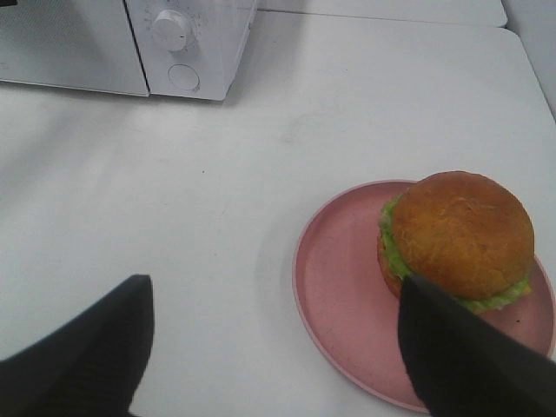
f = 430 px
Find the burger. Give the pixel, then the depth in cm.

(456,235), 30.4 cm

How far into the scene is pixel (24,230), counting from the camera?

That's 41.6 cm.

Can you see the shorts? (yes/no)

No.

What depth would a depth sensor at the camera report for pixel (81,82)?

About 52.7 cm.

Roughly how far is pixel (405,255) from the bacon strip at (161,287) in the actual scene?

I can't tell, because I don't see any bacon strip.

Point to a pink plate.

(334,270)

